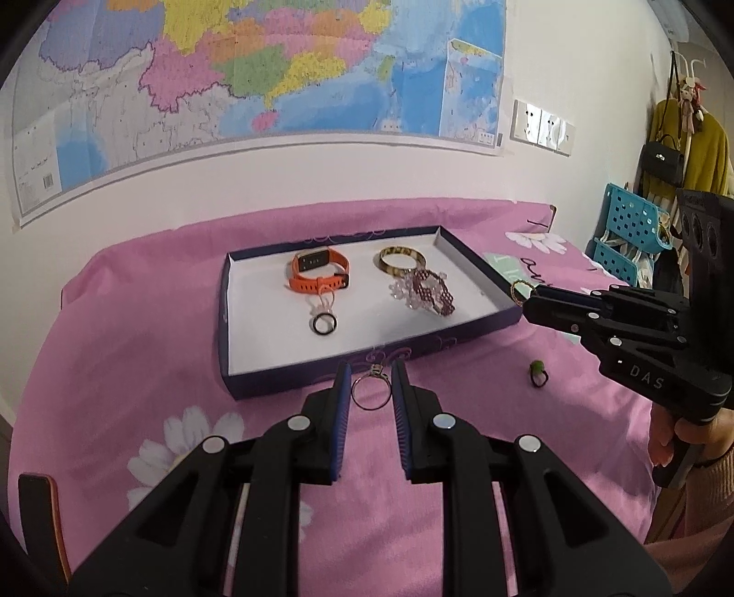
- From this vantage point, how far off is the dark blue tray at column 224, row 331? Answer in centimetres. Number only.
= 21.5
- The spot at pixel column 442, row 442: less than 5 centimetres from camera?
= No.
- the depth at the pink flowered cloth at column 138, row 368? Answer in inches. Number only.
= 7.7
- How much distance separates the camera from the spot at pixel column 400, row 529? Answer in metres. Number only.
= 0.128
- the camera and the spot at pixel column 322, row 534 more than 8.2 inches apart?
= No.
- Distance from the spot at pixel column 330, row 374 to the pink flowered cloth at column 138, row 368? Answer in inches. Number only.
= 7.5
